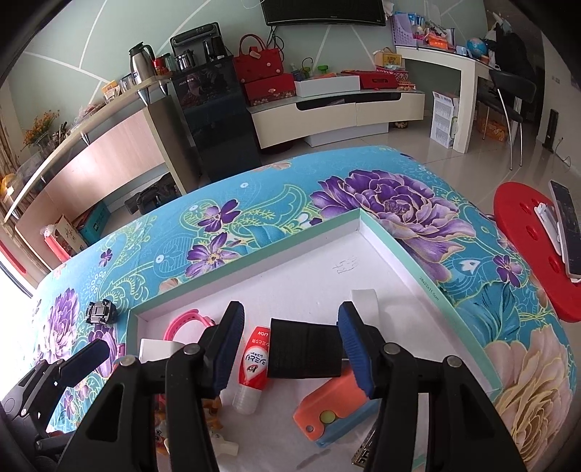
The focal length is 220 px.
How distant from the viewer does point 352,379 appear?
0.131 m

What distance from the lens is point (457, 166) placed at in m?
1.041

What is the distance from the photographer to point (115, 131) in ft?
2.911

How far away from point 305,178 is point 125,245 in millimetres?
334

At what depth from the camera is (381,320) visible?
0.576 ft

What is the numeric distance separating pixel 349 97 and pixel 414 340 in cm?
141.7

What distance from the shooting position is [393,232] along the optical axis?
0.235 m

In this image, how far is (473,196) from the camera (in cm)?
86.3

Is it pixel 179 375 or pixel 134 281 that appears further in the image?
pixel 134 281

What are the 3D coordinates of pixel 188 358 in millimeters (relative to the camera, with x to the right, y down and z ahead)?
(-38, 40, 70)

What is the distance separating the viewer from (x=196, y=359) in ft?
0.232

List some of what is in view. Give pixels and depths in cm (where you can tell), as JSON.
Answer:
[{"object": "black charger block", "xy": [305, 349], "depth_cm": 13.4}, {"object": "orange-and-blue cutter", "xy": [334, 403], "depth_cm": 12.2}, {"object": "red tube", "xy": [252, 359], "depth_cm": 15.5}, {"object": "red stool", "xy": [527, 232]}]

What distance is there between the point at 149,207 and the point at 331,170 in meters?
1.131

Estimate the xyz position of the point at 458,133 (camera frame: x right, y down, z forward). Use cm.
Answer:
(116.4, -80.7, 104.5)

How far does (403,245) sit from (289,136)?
1.183 meters

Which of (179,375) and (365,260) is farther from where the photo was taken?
(365,260)

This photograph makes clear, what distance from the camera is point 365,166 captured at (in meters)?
0.327

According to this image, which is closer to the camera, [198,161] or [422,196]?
[422,196]
